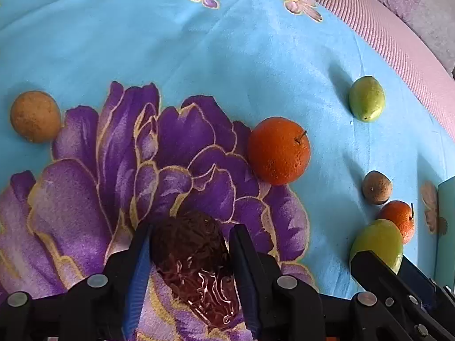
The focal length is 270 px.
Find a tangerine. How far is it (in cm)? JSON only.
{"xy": [278, 145], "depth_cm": 13.4}
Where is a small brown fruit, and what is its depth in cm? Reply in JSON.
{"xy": [377, 187], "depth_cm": 16.4}
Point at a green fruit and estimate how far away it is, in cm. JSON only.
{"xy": [381, 237], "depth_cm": 13.1}
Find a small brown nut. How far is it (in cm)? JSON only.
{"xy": [35, 117], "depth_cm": 10.7}
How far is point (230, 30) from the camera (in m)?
0.202
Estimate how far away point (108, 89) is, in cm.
14.1
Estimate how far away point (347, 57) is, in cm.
25.6
